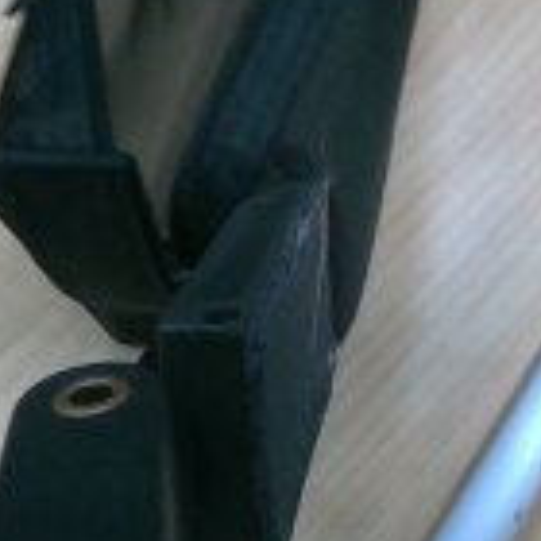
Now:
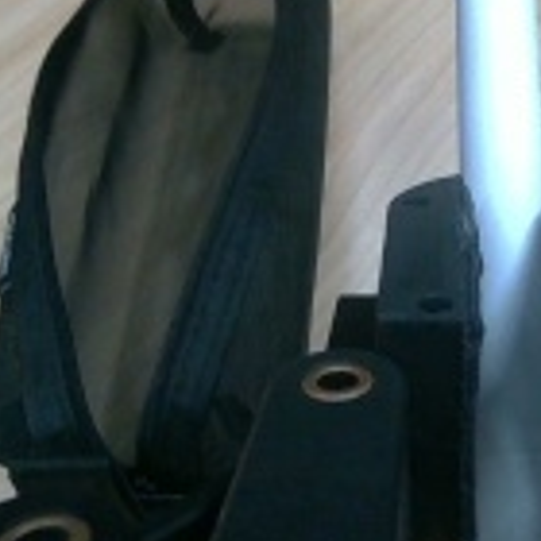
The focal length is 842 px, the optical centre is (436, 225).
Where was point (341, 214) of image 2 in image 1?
[434, 38]
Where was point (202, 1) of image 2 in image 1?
out of view
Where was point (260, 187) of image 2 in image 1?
out of view
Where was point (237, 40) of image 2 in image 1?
out of view
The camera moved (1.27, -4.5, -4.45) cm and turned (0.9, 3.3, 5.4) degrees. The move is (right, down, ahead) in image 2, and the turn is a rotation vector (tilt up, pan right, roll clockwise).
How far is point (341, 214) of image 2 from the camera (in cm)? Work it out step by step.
Same point in image 1: (434, 38)
Lens distortion: small
Without the rotation = (434, 38) rotated by (-0.9, -3.3, -5.4) degrees = (369, 55)
Disparity in y = 55 - 214 = -159 px
Pixels from centre = 55 - 225 = -170 px
Depth = (focal length * move down - pixels from centre * move ahead) / disparity = (842 * (-4.5) - (-170) * (-4.45)) / (-159) = (-3789 - 756.5) / (-159) = -4545.5 / (-159) = 28.6 cm
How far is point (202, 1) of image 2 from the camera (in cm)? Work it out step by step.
Same point in image 1: out of view, so can't triangulate
Depth by eye ≈ 33.1 cm
